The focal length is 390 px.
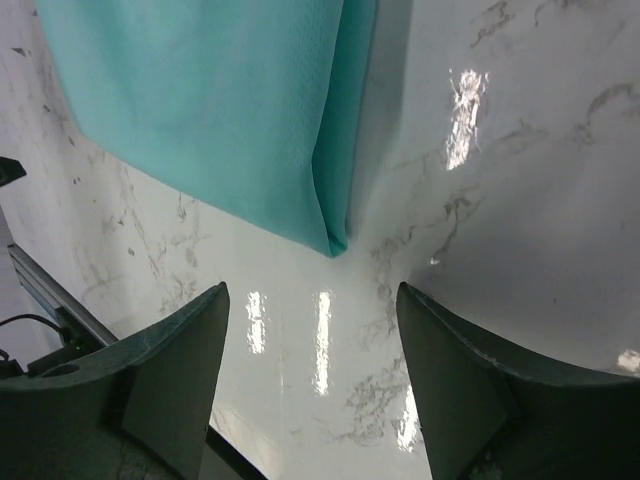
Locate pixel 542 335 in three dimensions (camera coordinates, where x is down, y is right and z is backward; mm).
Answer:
(30, 71, -123)

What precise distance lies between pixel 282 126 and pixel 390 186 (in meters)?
0.043

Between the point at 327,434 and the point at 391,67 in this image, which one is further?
the point at 327,434

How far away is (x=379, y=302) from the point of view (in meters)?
0.162

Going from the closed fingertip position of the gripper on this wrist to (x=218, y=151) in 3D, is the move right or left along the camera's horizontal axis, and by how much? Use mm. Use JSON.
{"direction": "left", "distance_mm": 38}

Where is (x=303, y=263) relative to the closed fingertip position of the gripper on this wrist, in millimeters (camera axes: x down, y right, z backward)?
(-10, -5, -35)

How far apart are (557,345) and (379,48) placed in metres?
0.109

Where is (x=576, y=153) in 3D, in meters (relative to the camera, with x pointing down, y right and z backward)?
(-0.023, 0.067, -0.101)

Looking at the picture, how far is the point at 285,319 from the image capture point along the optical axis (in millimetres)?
209

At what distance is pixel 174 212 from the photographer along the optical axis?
24.8 centimetres

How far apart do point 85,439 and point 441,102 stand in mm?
119

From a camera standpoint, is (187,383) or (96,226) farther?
(96,226)

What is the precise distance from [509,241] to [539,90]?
44 millimetres

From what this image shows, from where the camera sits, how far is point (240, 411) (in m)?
0.284

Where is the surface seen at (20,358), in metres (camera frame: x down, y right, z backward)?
(0.222, -0.562, -0.729)

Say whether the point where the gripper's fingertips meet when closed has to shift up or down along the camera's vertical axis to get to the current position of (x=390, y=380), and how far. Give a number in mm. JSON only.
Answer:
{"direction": "down", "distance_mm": 41}

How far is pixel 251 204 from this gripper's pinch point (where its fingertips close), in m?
0.045

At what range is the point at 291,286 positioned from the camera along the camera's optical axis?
0.642ft

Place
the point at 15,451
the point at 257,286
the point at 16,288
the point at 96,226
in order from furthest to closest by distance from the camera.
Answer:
the point at 16,288
the point at 96,226
the point at 257,286
the point at 15,451

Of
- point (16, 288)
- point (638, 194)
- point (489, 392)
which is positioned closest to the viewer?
point (489, 392)

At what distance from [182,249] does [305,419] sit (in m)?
0.132

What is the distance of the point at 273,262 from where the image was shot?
199mm

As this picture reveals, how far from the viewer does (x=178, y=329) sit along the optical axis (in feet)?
0.328

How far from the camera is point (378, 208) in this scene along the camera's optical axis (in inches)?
5.78

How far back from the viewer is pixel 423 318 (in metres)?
0.116

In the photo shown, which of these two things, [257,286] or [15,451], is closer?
[15,451]
